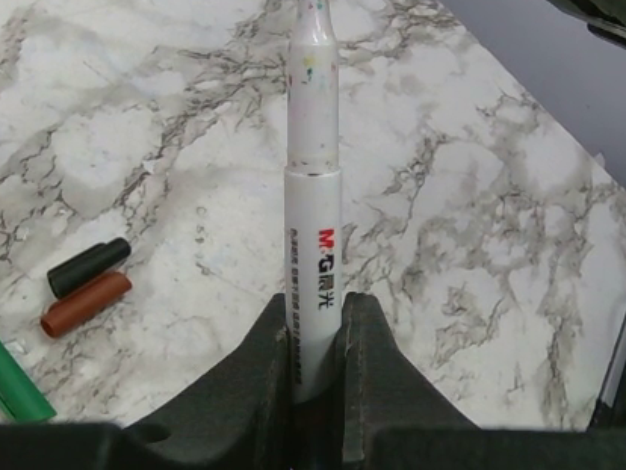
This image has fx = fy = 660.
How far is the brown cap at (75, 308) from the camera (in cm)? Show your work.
True size ≈ 4.2 cm
Edges: (42, 329), (126, 277)
Size in the image = sqrt((126 - 42)^2 + (329 - 277)^2) = 99 px
Depth = focal length * true size / size in the image = 660 * 4.2 / 99 = 28.0 cm
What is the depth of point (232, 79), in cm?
42.5
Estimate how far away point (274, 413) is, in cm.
8.2
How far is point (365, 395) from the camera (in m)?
0.088
